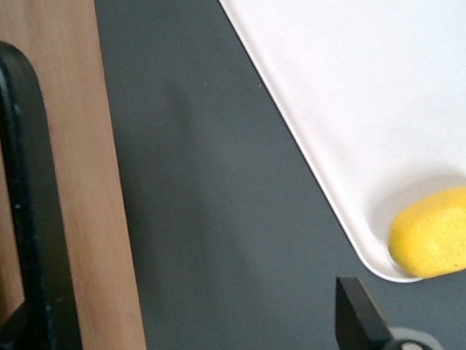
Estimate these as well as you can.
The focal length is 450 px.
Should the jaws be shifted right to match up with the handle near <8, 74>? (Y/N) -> N
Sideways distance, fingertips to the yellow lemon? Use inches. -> right 6.3
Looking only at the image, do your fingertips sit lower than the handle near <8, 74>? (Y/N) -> Y
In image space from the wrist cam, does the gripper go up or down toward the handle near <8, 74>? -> up
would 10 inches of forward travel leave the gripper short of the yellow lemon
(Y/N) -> N
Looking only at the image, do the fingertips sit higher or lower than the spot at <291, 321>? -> higher
